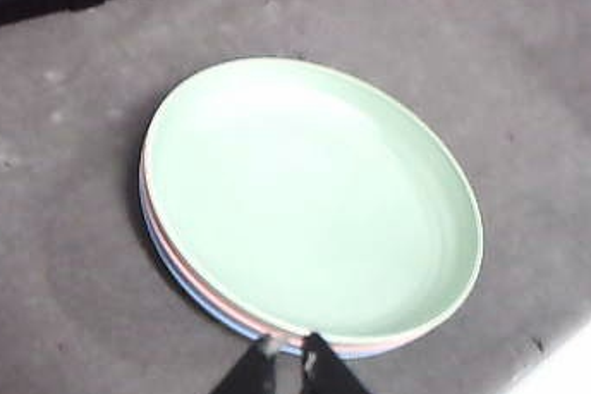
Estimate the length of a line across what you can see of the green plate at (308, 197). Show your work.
Real size ~ 20.6 cm
Opposite edges: (152, 120), (473, 281)
Size in the image = sqrt((473 - 152)**2 + (281 - 120)**2) = 359 px
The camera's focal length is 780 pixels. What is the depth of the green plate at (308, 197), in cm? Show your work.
Distance = focal length * real size / size in the image = 780 * 20.6 / 359 = 44.8 cm
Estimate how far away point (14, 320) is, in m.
0.39
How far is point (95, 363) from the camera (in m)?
0.39
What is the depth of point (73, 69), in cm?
48.6
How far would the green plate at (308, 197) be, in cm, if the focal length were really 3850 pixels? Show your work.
Distance = focal length * real size / size in the image = 3850 * 20.6 / 359 = 220.9 cm
